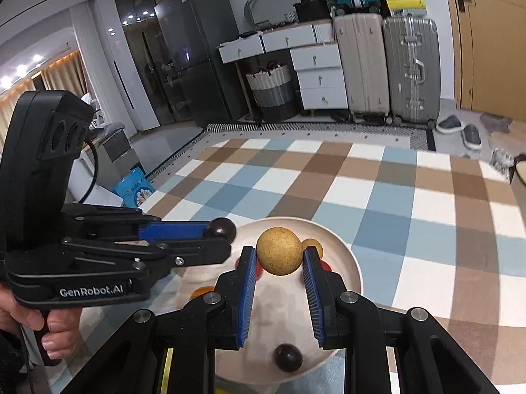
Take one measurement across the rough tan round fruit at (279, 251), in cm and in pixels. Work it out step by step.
Real size ≈ 2.6 cm
Opposite edges: (279, 226), (279, 275)
Size in the image = 275 - 226 = 49 px
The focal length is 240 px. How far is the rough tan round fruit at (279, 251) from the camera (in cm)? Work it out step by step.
Distance from the camera = focal length · real size / size in the image = 240 · 2.6 / 49 = 12.7 cm
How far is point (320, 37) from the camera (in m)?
1.294
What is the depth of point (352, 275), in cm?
21.7
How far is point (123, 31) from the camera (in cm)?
184.2
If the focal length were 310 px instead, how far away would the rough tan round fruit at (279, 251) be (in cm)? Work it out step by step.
Distance from the camera = focal length · real size / size in the image = 310 · 2.6 / 49 = 16.4 cm
